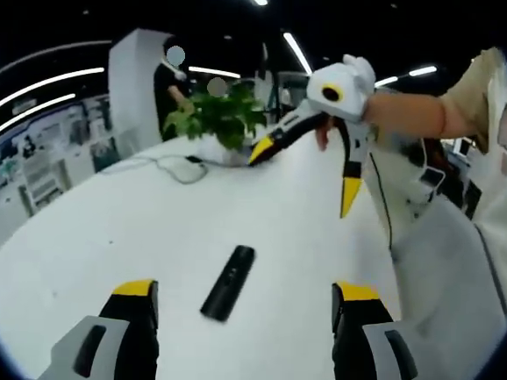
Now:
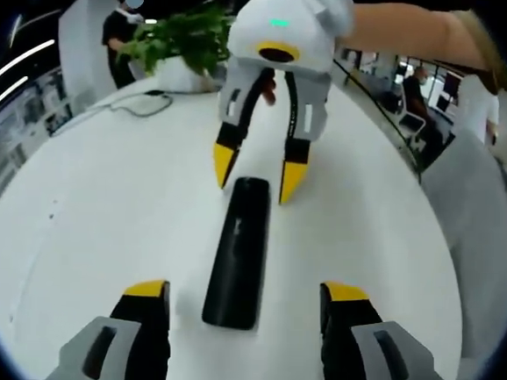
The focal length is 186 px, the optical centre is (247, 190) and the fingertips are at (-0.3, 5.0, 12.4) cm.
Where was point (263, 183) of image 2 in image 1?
[251, 250]
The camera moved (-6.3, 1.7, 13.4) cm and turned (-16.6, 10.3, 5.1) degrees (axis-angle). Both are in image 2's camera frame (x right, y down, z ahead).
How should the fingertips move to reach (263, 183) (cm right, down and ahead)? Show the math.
Match in image 1: (251, 250)
Lens distortion: small
With the camera's turn undone = (251, 250) rotated by (16.6, -10.3, -5.1) degrees = (221, 195)
Disparity in x = 221 - 263 = -42 px
Pixels from centre = 221 - 247 = -26 px
Depth = (focal length * move right - pixels from centre * move ahead) / disparity = (186 * (-6.3) - (-26) * 13.4) / (-42) = (-1171.8 - (-348.4)) / (-42) = -823.4 / (-42) = 19.6 cm
Right of the camera = (x - centre x) * depth / focal length = (263 - 247) * 19.6 / 186 = 1.7 cm
Down from the camera = (y - centre y) * depth / focal length = (183 - 190) * 19.6 / 186 = -0.7 cm
Offset = (right, down, depth) - fingertips = (1.7, -0.7, 19.6) - (-0.3, 5.0, 12.4) = (2.0, -5.7, 7.2) cm
Between the fingers? no
